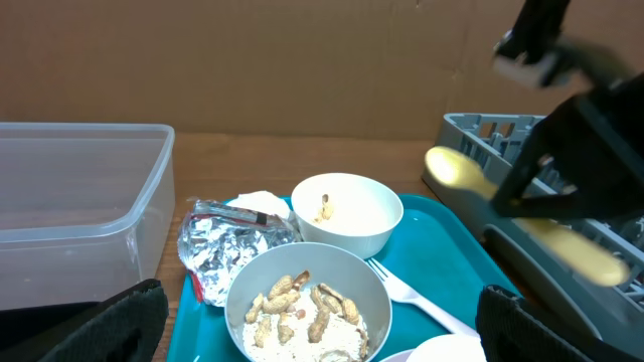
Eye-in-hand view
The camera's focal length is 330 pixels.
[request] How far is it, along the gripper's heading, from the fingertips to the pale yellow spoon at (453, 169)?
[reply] 185 mm
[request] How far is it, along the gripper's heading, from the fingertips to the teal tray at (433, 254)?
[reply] 217 mm
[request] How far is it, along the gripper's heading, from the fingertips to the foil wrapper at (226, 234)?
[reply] 169 mm
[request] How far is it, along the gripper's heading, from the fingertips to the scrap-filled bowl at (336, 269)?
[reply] 152 mm
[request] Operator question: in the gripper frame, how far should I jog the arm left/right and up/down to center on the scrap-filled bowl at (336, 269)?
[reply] 12 mm to the right, 122 mm down
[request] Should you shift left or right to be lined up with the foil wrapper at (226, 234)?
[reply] Left
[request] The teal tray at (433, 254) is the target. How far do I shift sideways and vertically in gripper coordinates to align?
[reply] 122 mm to the right, 158 mm down
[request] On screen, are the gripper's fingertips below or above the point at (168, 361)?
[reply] Above
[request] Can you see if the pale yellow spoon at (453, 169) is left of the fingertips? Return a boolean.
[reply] False
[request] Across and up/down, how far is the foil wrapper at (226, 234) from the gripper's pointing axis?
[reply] 85 mm to the left, 98 mm down
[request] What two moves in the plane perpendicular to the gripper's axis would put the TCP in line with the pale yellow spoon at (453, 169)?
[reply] 112 mm to the right, 41 mm down
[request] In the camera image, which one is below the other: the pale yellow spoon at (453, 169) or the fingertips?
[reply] The fingertips
